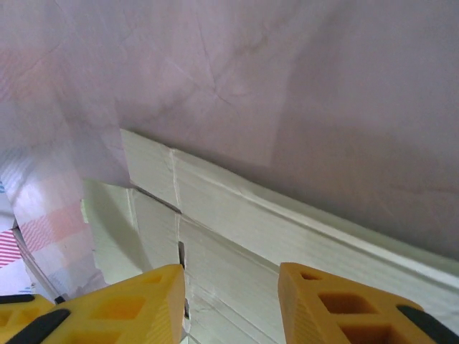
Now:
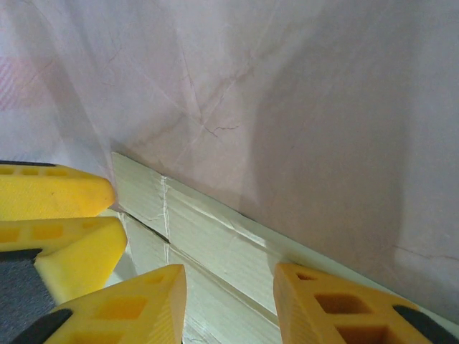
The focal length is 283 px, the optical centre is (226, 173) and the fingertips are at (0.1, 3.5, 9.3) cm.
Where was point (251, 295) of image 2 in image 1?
[262, 255]
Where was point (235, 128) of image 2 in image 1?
[248, 94]
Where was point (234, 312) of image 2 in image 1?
[246, 272]
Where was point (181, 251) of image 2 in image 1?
[192, 219]
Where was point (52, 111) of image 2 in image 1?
[56, 95]
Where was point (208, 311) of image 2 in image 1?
[218, 276]
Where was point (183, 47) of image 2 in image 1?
[199, 21]
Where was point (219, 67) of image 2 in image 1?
[234, 38]
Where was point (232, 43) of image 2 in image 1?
[247, 15]
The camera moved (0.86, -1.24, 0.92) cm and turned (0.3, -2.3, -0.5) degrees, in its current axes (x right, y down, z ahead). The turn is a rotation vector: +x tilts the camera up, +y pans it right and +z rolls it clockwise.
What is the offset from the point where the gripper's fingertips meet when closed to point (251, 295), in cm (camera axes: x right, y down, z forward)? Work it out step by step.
In image 1: (262, 255)
Lens distortion: small
Without the rotation = (262, 255) rotated by (-0.3, 2.3, 0.5) degrees = (273, 257)
Disparity in y = 257 - 295 = -38 px
Pixels from centre = 257 - 173 = 84 px
Depth = (focal length × move down - pixels from centre × move ahead) / disparity = (283 × (-1.24) - 84 × 0.92) / (-38) = (-350.92 - 77.28) / (-38) = -428.2 / (-38) = 11.3 cm
Right of the camera = (x - centre x) × depth / focal length = (251 - 226) × 11.3 / 283 = 1.0 cm
Down from the camera = (y - centre y) × depth / focal length = (295 - 173) × 11.3 / 283 = 4.9 cm
Offset = (right, down, depth) - fingertips = (1.0, 4.9, 11.3) - (0.1, 3.5, 9.3) = (0.9, 1.4, 2.0) cm
Between the fingers? no
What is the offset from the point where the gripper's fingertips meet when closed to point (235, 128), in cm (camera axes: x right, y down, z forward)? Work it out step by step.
In image 1: (248, 94)
Lens distortion: small
Without the rotation = (248, 94) rotated by (-0.3, 2.3, 0.5) degrees = (260, 96)
Disparity in y = 96 - 128 = -32 px
Pixels from centre = 96 - 173 = -77 px
Depth = (focal length × move down - pixels from centre × move ahead) / disparity = (283 × (-1.24) - (-77) × 0.92) / (-32) = (-350.92 - (-70.84)) / (-32) = -280.08 / (-32) = 8.8 cm
Right of the camera = (x - centre x) × depth / focal length = (235 - 226) × 8.8 / 283 = 0.3 cm
Down from the camera = (y - centre y) × depth / focal length = (128 - 173) × 8.8 / 283 = -1.4 cm
Offset = (right, down, depth) - fingertips = (0.3, -1.4, 8.8) - (0.1, 3.5, 9.3) = (0.2, -4.9, -0.5) cm
Between the fingers? no
